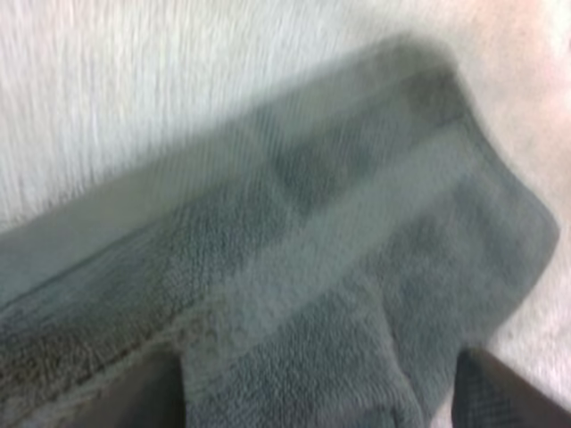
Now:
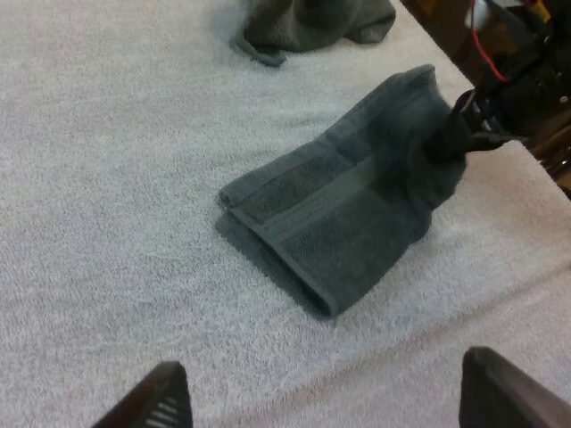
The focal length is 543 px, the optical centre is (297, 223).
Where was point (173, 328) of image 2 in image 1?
out of view
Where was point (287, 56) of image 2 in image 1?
out of view
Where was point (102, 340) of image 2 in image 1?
out of view
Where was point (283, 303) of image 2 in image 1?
out of view
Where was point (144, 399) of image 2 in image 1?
on the gripper
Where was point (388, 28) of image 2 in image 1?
out of view
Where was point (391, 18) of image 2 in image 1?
out of view
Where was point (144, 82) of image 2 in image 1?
out of view
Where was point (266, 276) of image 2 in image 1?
out of view
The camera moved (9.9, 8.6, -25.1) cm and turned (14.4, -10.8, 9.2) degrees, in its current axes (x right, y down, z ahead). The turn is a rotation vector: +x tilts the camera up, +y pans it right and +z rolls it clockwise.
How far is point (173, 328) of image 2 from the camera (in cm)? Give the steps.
Match in image 1: out of view, so can't triangulate
Estimated depth ≈ 30.3 cm
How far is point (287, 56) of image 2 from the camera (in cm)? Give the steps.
Match in image 1: out of view, so can't triangulate
Estimated depth ≈ 48.3 cm
